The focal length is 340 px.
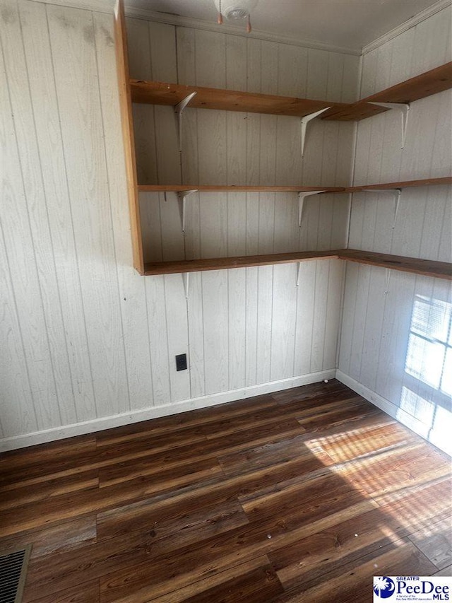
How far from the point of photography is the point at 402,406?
234 centimetres

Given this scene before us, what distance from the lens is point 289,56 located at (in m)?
2.22

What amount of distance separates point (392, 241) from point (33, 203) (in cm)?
222

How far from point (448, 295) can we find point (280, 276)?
3.49 ft

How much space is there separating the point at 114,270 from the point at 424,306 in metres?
1.93

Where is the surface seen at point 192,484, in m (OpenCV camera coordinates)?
(-0.18, 1.00, 1.87)

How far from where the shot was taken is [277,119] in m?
2.29

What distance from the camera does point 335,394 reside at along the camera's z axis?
2.73 metres

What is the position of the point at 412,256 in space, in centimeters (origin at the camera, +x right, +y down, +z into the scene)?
(118, -29, 217)

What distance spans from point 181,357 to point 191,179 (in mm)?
1199

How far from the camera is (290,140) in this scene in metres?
2.36

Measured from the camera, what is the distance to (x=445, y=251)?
1959mm

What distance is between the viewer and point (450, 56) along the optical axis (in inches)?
71.5

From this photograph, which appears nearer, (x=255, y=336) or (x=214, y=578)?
(x=214, y=578)

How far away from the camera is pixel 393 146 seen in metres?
2.23

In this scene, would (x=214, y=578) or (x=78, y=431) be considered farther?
(x=78, y=431)

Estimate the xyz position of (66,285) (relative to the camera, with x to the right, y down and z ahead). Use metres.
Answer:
(-0.96, -0.09, 2.05)

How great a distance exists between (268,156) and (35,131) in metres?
1.40

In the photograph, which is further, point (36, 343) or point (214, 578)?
point (36, 343)

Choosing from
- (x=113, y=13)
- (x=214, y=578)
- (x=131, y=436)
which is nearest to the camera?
(x=214, y=578)

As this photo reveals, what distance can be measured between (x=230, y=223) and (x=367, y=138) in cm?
117

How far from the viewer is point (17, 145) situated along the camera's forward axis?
1792 millimetres

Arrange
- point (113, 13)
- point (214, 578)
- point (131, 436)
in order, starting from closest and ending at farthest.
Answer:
point (214, 578) < point (113, 13) < point (131, 436)
